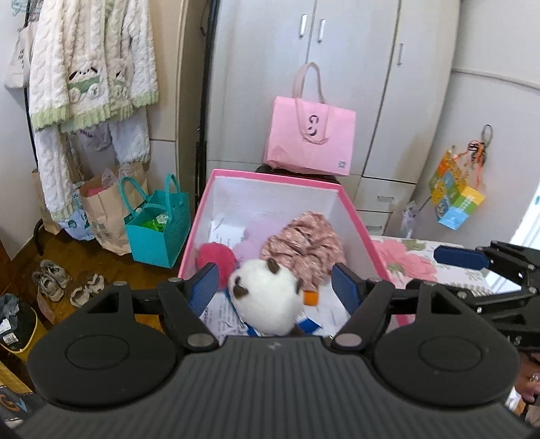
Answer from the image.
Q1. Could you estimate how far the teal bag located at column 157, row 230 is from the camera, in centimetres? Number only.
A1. 88.4

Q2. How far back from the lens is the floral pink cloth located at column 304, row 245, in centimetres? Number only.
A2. 29.3

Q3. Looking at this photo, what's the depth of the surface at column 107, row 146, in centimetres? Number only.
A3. 103.0

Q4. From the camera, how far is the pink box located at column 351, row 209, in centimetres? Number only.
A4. 34.3

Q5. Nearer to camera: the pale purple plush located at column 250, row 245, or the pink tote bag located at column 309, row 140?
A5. pale purple plush

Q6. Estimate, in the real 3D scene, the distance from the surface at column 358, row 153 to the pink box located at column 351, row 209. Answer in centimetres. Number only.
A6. 78.6

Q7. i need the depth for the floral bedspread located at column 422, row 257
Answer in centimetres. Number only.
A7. 43.9

